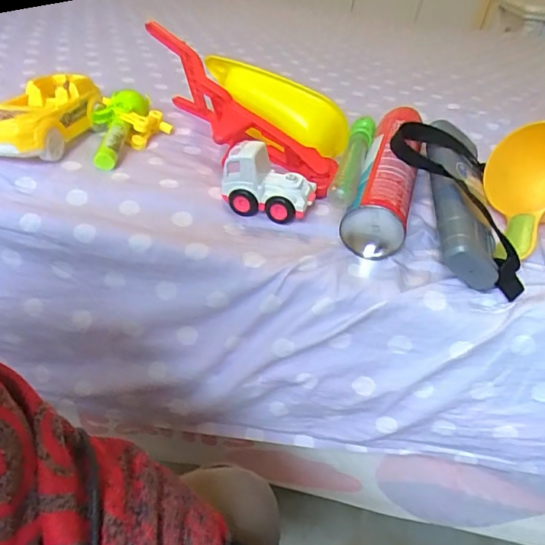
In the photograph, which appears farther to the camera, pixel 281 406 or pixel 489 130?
pixel 489 130

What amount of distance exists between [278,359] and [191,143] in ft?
1.015

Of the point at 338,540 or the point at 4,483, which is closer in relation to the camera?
the point at 4,483

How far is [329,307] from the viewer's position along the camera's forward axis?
1.457 ft

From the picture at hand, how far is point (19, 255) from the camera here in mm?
480

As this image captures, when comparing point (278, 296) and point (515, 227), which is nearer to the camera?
point (278, 296)

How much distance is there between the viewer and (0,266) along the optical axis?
1.609 ft

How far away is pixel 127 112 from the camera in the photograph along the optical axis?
0.563 m

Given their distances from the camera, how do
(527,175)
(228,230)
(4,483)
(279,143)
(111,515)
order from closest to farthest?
(4,483) < (111,515) < (228,230) < (279,143) < (527,175)

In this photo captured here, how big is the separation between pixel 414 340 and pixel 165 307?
0.250m

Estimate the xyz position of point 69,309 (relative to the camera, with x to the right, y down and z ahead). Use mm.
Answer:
(-216, 39, 490)

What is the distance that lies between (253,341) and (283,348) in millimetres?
31

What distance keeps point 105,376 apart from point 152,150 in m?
0.276

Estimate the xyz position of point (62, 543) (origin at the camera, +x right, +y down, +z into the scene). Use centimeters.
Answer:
(-12.1, 15.7, 26.7)

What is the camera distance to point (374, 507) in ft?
1.933

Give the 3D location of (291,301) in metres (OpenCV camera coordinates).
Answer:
(0.018, 0.028, 0.442)

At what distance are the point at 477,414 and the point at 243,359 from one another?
0.240m

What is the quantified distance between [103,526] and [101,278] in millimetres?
254

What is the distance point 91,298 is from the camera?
0.484 metres

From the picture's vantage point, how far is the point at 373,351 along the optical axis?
1.507 feet

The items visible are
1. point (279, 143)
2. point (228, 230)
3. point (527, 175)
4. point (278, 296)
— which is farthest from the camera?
point (527, 175)

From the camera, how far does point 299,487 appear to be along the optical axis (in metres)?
0.598

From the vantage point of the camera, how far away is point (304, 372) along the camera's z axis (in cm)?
46.8
